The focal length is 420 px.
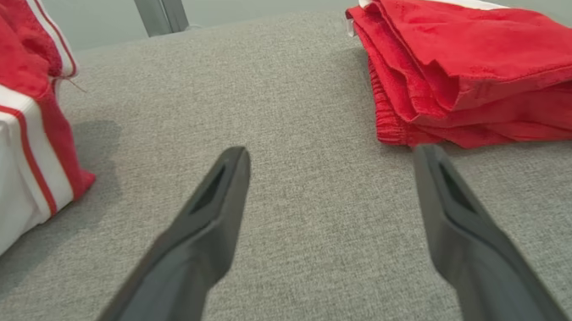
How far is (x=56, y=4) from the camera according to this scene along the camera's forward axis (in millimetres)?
627

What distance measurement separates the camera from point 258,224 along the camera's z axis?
0.688ft

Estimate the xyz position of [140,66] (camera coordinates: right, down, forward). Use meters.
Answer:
(-0.120, -0.078, 0.349)

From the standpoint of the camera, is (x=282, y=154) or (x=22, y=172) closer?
(x=22, y=172)

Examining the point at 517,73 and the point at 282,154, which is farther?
the point at 282,154

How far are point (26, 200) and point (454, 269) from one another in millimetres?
197

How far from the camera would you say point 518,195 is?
204 millimetres

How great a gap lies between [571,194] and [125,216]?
22.7 cm

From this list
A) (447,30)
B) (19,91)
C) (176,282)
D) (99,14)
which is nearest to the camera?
(176,282)

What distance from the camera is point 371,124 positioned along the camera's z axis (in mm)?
252

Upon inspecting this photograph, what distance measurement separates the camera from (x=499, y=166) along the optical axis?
0.716ft

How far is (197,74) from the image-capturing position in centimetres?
32.4

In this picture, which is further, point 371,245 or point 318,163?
point 318,163

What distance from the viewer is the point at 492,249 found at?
0.07 meters

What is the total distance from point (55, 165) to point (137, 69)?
0.16 meters

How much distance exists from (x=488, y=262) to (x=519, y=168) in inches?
6.61

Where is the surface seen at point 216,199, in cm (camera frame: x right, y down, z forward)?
(-1.5, 0.8, 9.1)

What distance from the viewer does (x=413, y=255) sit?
0.19 meters

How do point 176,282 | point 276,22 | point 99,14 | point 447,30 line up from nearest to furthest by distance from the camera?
point 176,282, point 447,30, point 276,22, point 99,14

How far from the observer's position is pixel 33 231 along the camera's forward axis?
8.83 inches

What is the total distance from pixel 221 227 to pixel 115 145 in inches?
8.01

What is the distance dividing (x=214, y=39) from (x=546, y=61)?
281mm

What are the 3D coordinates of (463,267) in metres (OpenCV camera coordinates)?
(0.034, 0.020, 0.079)
